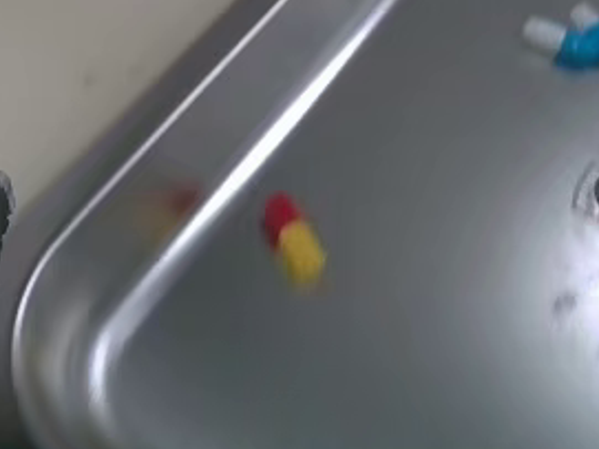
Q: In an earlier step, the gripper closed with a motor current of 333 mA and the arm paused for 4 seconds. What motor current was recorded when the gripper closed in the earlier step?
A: 333 mA
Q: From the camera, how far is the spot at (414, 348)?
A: Looks like 8.0 inches.
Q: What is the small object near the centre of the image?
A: A red and yellow capsule
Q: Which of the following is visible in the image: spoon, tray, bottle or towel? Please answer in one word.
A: Tray
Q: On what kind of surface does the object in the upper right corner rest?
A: A grey metallic surface
